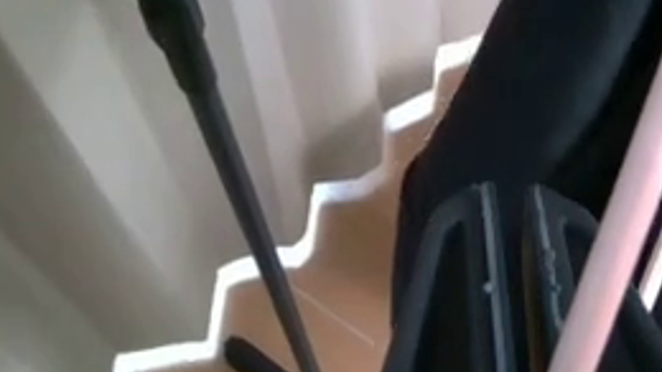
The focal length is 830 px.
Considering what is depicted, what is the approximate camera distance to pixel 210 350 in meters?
1.208

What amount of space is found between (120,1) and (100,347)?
479mm

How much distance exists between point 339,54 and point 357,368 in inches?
17.28

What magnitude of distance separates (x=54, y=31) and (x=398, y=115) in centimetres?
71.5

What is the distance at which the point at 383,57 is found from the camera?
1233mm

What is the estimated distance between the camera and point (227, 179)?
61.7cm

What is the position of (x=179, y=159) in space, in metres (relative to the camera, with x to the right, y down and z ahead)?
(-0.174, -0.030, 1.014)

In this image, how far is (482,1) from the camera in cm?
138.8

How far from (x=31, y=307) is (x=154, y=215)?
0.539ft

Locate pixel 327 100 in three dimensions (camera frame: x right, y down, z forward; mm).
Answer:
(-2, -116, 1166)

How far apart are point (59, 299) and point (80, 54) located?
0.308 metres

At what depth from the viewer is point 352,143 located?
1.266 metres

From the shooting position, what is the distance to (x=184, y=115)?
3.176 ft

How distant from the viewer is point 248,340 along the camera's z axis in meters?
1.227

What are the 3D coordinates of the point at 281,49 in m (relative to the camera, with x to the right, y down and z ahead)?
(-0.056, -0.163, 1.037)

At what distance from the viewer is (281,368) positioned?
118.7 cm

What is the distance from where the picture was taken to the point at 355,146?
1.275m
